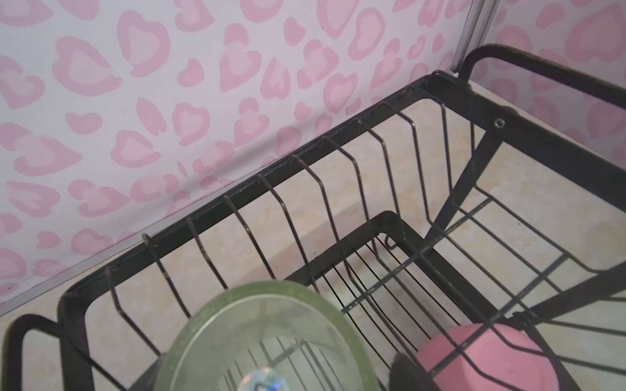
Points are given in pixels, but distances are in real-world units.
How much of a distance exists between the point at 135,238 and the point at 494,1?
74.4 cm

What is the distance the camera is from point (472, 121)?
7.92 inches

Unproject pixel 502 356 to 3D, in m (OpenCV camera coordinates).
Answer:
(0.134, 0.109, 0.211)

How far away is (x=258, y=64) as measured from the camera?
0.41m

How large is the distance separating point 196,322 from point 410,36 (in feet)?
1.94

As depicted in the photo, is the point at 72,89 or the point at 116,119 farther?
the point at 116,119

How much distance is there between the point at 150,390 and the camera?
0.221ft

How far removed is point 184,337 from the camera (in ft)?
0.21

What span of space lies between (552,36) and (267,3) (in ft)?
1.57

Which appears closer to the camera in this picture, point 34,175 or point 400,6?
point 34,175

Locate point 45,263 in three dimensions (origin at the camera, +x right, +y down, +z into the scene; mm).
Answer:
(-440, 105, 403)

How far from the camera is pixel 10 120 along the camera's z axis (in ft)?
0.92

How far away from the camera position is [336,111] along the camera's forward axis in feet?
1.81

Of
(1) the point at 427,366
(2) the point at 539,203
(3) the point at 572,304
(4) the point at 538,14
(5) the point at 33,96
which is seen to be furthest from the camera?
(4) the point at 538,14

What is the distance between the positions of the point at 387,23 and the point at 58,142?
0.51 meters

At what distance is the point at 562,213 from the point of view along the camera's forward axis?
16.72 inches

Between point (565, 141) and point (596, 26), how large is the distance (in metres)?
0.46

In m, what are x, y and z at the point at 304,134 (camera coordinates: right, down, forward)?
(-0.020, -0.108, 0.545)

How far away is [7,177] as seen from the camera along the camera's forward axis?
12.15 inches

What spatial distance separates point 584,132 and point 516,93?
127 millimetres

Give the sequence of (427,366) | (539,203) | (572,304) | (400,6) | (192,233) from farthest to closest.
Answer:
(400,6) → (539,203) → (427,366) → (572,304) → (192,233)

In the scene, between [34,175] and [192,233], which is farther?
[34,175]

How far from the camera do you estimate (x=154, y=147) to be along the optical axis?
0.39 meters
